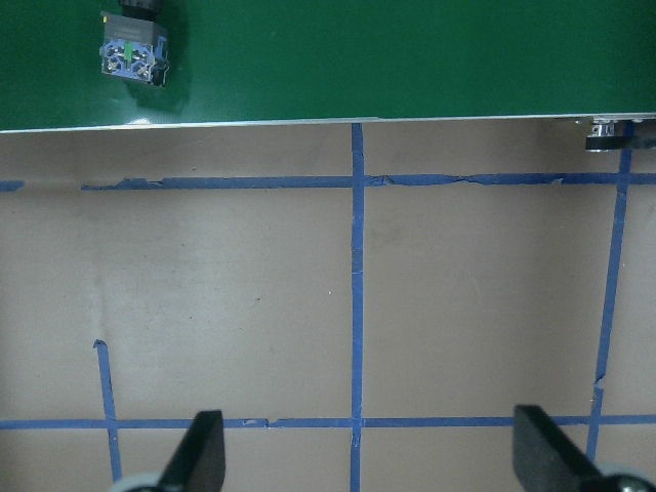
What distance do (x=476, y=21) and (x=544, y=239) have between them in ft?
0.677

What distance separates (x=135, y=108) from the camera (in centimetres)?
34.6

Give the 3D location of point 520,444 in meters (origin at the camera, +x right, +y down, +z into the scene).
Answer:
(0.056, 0.058, 0.140)

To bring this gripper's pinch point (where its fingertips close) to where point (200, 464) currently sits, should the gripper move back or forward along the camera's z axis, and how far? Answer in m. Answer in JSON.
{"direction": "back", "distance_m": 0.039}

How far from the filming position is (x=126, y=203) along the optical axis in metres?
0.431

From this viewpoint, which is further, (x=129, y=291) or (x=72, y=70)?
(x=129, y=291)

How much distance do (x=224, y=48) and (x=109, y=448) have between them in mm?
404

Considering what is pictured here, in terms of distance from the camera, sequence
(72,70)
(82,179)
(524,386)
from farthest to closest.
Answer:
(524,386) > (82,179) > (72,70)

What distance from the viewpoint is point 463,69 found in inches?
13.42

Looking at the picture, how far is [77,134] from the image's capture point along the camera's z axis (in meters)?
0.419

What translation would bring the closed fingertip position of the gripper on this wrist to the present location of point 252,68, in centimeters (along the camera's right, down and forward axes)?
(-6.7, -18.5, 18.2)

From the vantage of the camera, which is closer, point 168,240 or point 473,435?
point 168,240

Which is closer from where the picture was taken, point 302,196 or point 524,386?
point 302,196

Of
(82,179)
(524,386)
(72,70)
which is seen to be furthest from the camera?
(524,386)

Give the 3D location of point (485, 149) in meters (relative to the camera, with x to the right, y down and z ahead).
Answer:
(0.137, -0.086, 0.422)

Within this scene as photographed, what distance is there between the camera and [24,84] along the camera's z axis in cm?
34.3

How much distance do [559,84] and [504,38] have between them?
5.1cm

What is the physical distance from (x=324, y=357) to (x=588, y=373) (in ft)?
0.851

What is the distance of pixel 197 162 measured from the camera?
424 mm

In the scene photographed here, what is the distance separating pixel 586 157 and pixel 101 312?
468 mm

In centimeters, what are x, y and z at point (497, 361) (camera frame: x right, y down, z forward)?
(16.2, 11.2, 46.3)

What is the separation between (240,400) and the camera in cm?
47.2

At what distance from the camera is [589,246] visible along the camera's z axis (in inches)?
17.31

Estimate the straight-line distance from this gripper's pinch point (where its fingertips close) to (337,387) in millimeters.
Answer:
319

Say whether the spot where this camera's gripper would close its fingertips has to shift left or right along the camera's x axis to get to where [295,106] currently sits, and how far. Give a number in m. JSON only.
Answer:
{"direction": "left", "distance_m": 0.037}

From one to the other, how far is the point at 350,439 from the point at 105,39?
41.1 centimetres

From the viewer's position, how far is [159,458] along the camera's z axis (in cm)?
48.5
